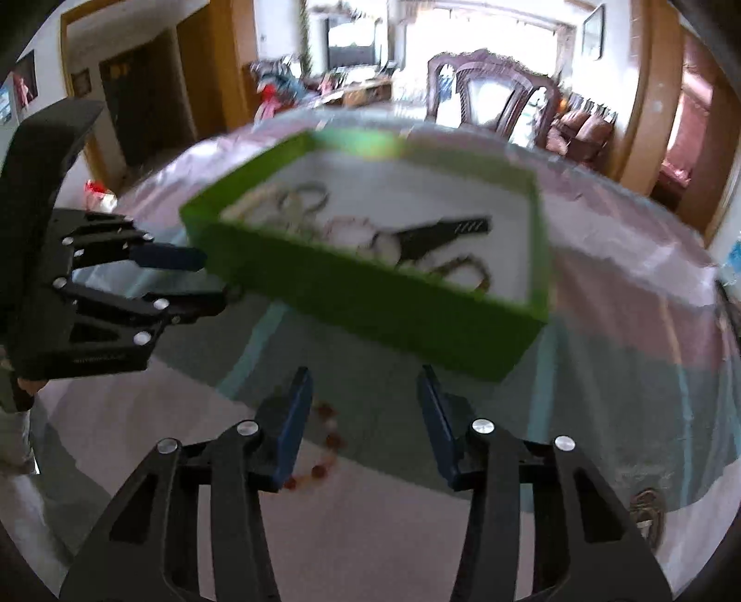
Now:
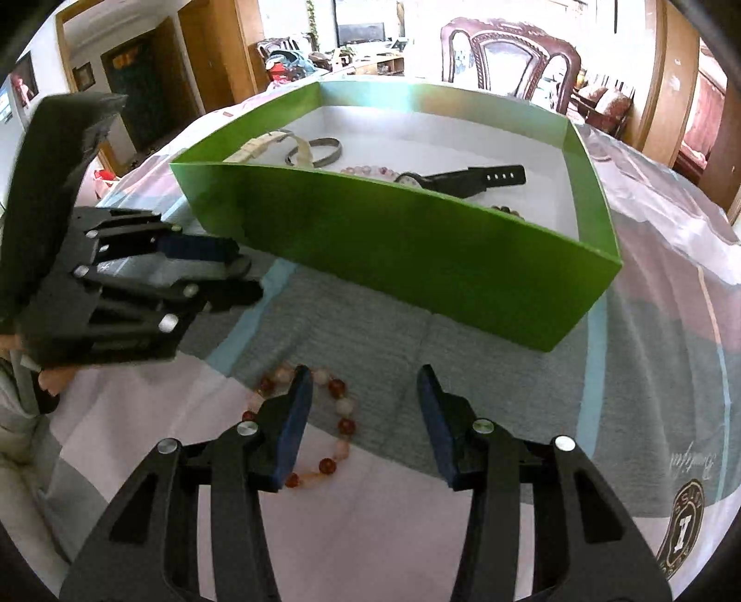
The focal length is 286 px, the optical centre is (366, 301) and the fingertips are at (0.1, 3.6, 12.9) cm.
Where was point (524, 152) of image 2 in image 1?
[493, 199]
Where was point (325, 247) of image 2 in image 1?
[308, 293]
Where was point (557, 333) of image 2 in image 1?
[502, 369]
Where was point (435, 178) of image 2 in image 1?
[408, 233]
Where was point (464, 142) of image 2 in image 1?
[439, 188]
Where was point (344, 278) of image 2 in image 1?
[325, 321]
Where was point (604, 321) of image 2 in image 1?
[552, 353]
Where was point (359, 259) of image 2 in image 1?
[338, 309]
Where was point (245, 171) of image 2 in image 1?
[244, 232]
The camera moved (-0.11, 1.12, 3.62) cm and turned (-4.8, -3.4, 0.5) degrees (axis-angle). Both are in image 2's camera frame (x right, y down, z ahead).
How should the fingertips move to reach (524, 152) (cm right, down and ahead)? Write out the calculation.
Same point in image 1: (493, 199)
Lens distortion: too large to triangulate
Depth by eye: about 21.6 cm
Right of the camera: about 15.1 cm
Down from the camera: about -14.3 cm
Offset = (right, down, depth) - fingertips = (15.1, -14.3, 21.6) - (0.1, 3.6, 12.9) = (15.0, -17.9, 8.7) cm
Would the fingertips close on that exact spot? no
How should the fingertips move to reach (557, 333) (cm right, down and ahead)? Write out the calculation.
Same point in image 1: (502, 369)
Lens distortion: too large to triangulate
Depth by eye: about 11.4 cm
Right of the camera: about 9.1 cm
Down from the camera: about 1.5 cm
Offset = (right, down, depth) - fingertips = (9.1, 1.5, 11.4) - (0.1, 3.6, 12.9) = (9.0, -2.1, -1.5) cm
Would the fingertips close on that exact spot? no
